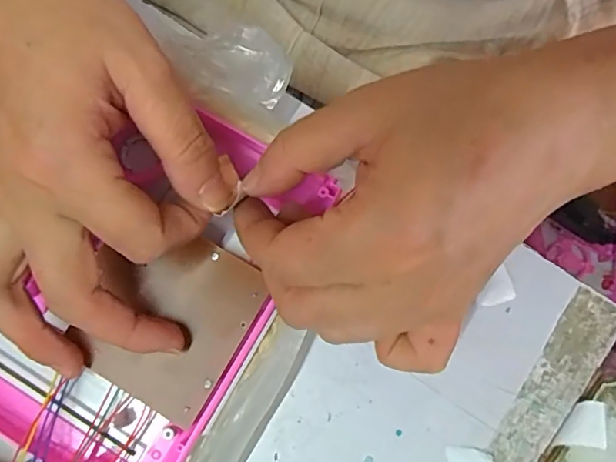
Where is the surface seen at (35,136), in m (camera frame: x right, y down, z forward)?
(-0.086, -0.030, 0.164)

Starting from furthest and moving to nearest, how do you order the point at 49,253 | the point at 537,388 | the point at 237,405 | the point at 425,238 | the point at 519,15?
the point at 519,15 > the point at 537,388 > the point at 237,405 > the point at 49,253 > the point at 425,238

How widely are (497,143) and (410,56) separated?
0.222 meters

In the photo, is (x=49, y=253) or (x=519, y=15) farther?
(x=519, y=15)

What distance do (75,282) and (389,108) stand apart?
0.410 ft

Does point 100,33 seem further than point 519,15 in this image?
No

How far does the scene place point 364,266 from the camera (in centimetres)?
16.5

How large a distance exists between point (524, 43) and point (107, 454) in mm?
338

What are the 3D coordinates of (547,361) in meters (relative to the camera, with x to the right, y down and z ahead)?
(0.114, 0.062, 0.263)

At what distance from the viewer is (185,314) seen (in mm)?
227

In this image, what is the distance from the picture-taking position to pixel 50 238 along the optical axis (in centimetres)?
18.2

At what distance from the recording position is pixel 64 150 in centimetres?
16.5

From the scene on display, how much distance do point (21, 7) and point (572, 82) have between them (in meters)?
0.177

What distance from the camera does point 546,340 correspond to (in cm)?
26.6

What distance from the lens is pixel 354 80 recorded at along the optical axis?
14.00 inches

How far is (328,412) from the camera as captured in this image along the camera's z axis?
25.9 centimetres

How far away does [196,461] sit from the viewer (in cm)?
22.1

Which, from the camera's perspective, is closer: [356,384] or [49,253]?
[49,253]

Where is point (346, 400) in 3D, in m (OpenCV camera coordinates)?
(0.019, 0.082, 0.260)

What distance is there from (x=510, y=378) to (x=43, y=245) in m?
0.217

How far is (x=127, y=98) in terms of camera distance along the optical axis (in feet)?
0.597

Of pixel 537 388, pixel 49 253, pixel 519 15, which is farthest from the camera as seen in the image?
pixel 519 15

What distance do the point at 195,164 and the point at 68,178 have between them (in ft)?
0.148
